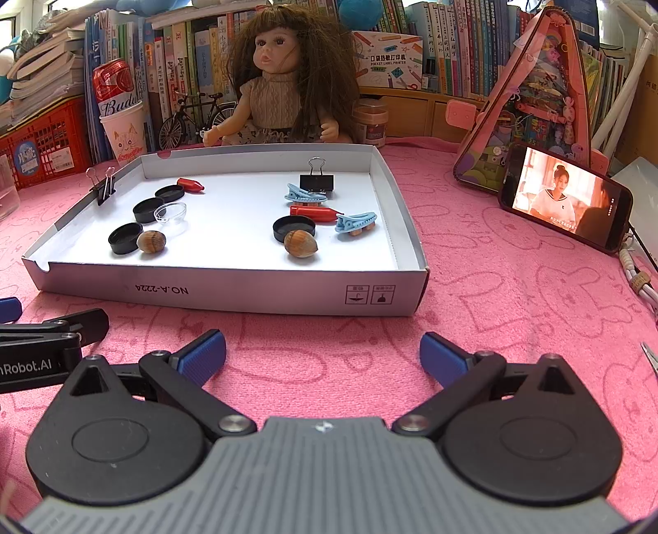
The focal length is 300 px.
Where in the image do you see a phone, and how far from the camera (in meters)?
[566, 197], 0.254 meters

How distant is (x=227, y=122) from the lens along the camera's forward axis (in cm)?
38.2

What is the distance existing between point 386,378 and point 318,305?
0.181ft

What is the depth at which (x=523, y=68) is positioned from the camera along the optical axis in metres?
0.23

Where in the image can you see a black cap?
(291,225)

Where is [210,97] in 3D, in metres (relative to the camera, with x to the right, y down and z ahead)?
(-0.198, -0.283, 0.451)

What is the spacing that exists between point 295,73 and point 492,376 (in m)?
0.41

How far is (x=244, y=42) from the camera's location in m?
0.33

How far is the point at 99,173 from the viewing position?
41.1cm

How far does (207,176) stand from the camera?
344 millimetres

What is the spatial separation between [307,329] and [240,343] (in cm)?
3.9

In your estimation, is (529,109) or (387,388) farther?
(529,109)

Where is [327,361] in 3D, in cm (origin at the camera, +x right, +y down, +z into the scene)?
(0.1, 5.2, 15.3)

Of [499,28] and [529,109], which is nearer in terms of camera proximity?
[529,109]

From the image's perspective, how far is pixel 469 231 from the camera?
259mm

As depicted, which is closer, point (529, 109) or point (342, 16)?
point (529, 109)

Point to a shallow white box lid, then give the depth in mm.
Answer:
(230, 289), 163 mm

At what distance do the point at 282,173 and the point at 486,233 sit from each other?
0.756 ft

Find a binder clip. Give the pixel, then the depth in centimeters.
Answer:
(316,180), 29.3 centimeters

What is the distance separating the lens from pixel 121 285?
16.3cm

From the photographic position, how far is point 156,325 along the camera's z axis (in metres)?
0.16
